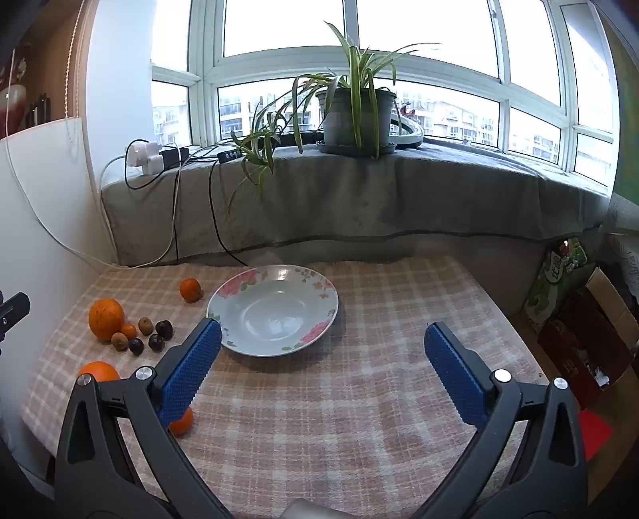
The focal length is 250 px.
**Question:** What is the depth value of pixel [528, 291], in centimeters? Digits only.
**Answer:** 54.8

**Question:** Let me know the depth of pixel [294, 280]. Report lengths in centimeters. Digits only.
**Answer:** 37.9

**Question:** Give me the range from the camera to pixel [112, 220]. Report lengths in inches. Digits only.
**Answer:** 16.8

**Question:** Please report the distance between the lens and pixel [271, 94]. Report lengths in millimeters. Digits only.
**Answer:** 992

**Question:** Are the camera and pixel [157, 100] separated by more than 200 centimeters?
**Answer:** no

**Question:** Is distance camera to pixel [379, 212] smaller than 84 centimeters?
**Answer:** yes

